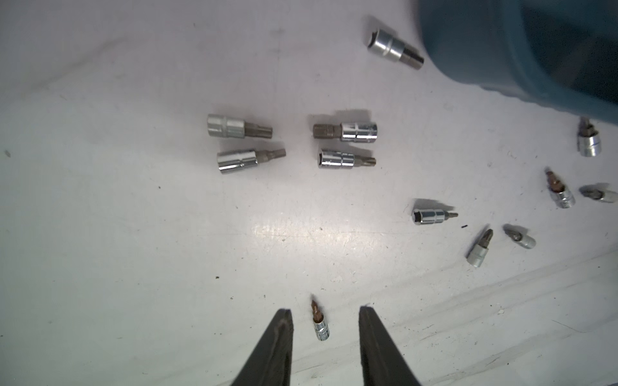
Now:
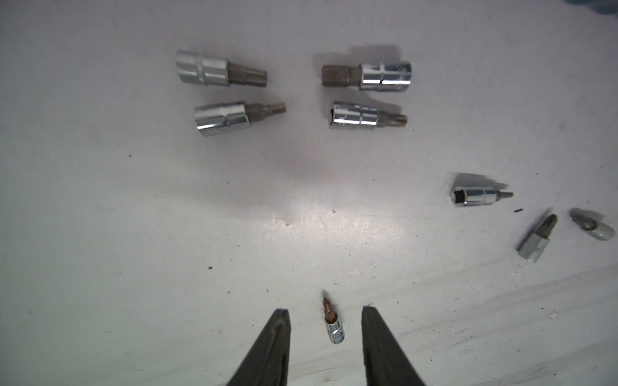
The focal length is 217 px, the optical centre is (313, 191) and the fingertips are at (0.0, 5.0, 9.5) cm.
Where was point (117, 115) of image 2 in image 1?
[154, 158]
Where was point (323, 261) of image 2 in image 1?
[312, 270]
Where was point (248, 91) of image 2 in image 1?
[258, 141]
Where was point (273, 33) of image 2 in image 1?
[277, 102]
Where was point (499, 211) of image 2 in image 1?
[449, 227]
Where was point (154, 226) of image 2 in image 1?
[173, 243]
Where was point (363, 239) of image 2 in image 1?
[344, 250]
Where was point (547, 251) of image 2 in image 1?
[488, 258]
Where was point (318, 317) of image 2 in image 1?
[306, 318]
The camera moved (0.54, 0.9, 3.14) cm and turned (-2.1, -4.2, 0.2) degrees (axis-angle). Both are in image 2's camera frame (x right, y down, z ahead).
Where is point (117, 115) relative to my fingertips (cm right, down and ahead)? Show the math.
Same point in image 1: (154, 158)
Lens distortion: small
With the camera's turn undone = (154, 158) rotated by (2.1, 4.2, -0.2) degrees = (176, 152)
Shift in x = 176 - 117 = 59 px
Pixels from centre = 176 - 313 = -137 px
Depth = (focal length * move right - pixels from centre * move ahead) / shift = (217 * 0.54 - (-137) * 3.14) / 59 = (117.18 - (-430.18)) / 59 = 547.36 / 59 = 9.3 cm
Right of the camera = (x - centre x) * depth / focal length = (117 - 313) * 9.3 / 217 = -8.4 cm
Down from the camera = (y - centre y) * depth / focal length = (115 - 191) * 9.3 / 217 = -3.3 cm
Offset = (right, down, depth) - fingertips = (-8.4, -3.3, 9.3) - (0.0, 5.0, 9.5) = (-8.4, -8.3, -0.2) cm
Between the fingers? no
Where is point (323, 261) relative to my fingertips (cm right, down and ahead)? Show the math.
Same point in image 1: (312, 270)
Lens distortion: small
With the camera's turn undone = (312, 270) rotated by (2.1, 4.2, -0.2) degrees = (328, 261)
Shift in x = 328 - 323 = 5 px, too small to triangulate
Estimated depth ~ 14.0 cm
Right of the camera ~ 0.6 cm
Down from the camera ~ 4.2 cm
Offset = (right, down, depth) - fingertips = (0.6, 4.2, 14.0) - (0.0, 5.0, 9.5) = (0.6, -0.8, 4.5) cm
Between the fingers? no
